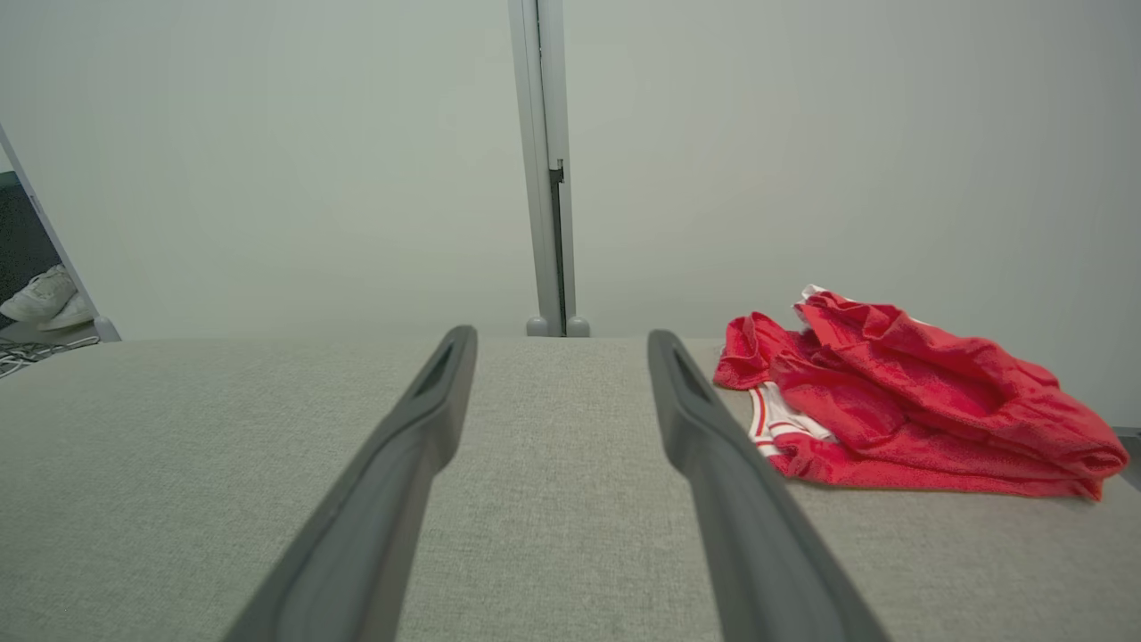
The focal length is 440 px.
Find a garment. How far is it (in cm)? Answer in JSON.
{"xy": [900, 409], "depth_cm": 26.6}
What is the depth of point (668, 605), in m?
0.199
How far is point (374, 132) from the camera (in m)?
0.635
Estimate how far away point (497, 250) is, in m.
0.694
